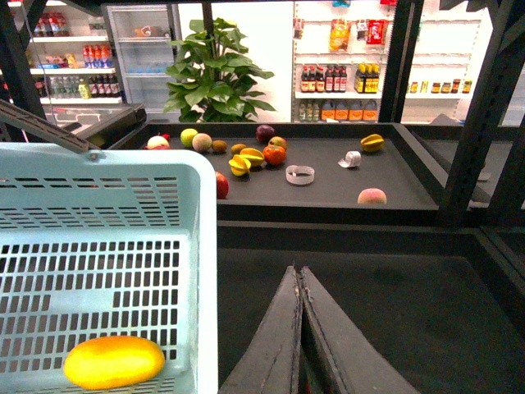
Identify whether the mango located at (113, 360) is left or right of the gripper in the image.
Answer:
left
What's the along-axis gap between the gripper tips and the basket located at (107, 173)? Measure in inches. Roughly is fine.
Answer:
10
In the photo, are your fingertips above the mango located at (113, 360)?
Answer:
yes
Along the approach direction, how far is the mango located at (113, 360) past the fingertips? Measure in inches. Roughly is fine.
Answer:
6
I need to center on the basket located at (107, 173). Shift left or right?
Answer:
left
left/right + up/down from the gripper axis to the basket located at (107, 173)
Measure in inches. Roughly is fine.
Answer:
left by 7, down by 3
